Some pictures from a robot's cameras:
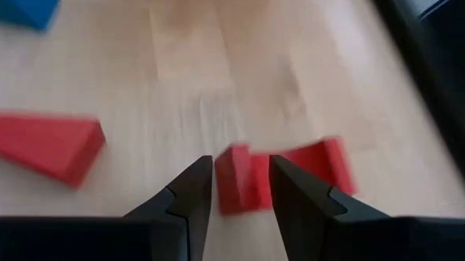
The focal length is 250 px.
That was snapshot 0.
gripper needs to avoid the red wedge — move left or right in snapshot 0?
Right
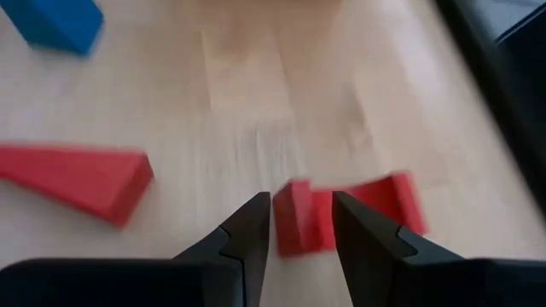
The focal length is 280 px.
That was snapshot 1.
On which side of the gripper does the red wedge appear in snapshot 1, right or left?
Left
